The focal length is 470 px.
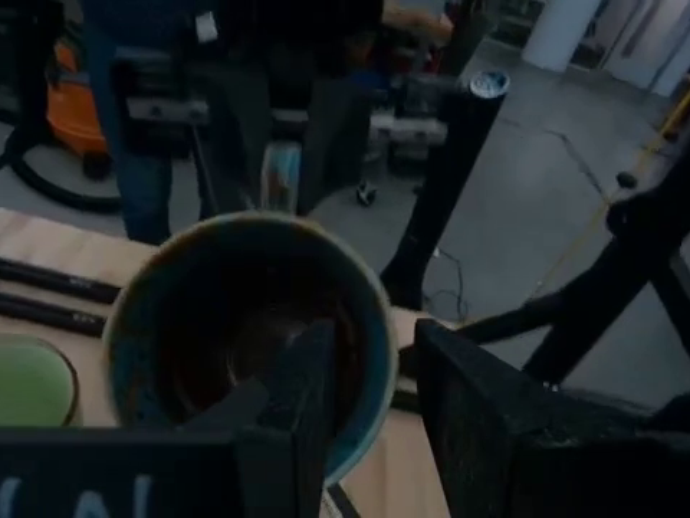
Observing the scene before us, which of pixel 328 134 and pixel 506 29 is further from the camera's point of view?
pixel 506 29

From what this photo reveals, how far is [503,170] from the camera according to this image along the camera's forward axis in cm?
347.2

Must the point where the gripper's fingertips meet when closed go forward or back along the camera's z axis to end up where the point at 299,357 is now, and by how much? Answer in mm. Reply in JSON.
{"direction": "back", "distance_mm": 26}

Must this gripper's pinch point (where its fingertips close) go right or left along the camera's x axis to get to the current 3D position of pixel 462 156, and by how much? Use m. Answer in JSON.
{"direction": "right", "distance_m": 0.394}

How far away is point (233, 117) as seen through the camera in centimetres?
22.2

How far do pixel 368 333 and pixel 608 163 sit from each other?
15.730 feet

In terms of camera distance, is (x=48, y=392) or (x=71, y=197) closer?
(x=48, y=392)

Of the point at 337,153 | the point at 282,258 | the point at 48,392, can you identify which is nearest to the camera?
the point at 282,258

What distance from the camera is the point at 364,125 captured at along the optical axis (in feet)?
0.79

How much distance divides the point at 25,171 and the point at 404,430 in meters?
2.23

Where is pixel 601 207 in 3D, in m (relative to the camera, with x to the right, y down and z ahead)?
(1.884, -0.374, 3.424)

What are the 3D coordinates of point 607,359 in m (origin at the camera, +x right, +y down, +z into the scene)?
(1.204, 0.459, 2.132)

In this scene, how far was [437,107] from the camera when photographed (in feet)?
0.87

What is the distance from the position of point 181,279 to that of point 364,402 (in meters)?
0.08

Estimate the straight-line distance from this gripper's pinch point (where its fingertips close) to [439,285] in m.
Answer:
2.10

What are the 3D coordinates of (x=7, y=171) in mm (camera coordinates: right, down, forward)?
(-1538, -396, 2088)

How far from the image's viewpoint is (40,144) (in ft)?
7.54

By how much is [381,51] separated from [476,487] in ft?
9.19

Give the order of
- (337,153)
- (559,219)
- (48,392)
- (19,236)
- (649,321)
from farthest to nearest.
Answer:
1. (559,219)
2. (649,321)
3. (19,236)
4. (48,392)
5. (337,153)

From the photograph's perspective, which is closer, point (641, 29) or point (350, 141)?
point (350, 141)

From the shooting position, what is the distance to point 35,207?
1.95m

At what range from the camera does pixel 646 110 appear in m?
5.45

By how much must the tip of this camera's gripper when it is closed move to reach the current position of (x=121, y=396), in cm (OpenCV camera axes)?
(-8.7, 2.8, 5.1)

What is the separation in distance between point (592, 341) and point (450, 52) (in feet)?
7.79

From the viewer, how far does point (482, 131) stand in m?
1.56

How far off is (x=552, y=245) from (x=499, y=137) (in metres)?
1.56

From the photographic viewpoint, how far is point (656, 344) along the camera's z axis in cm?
230.9
